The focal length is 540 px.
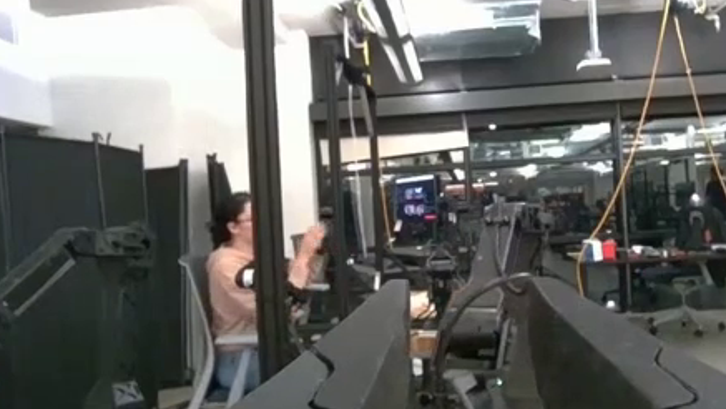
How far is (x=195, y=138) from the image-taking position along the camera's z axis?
12.623ft

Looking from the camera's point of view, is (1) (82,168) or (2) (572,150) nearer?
(1) (82,168)

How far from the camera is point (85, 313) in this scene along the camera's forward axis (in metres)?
3.09

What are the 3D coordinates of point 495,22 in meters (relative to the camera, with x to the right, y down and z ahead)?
(0.976, -1.324, 3.853)

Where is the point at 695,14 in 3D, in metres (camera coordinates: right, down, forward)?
(2.770, -1.591, 4.189)

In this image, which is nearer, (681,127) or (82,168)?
(82,168)

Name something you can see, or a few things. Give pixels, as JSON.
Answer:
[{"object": "seated person", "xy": [240, 295]}]

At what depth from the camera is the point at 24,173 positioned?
2777 millimetres

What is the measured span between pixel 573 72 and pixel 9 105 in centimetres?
427.9

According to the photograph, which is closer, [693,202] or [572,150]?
[693,202]

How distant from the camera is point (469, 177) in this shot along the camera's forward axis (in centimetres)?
480.9

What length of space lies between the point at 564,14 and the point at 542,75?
0.55 meters

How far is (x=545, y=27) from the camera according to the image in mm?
4619

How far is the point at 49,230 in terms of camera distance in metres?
2.89

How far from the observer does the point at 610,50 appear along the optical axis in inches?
175.71

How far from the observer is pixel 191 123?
3841mm

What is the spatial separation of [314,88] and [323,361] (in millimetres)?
4719

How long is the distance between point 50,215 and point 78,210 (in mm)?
191
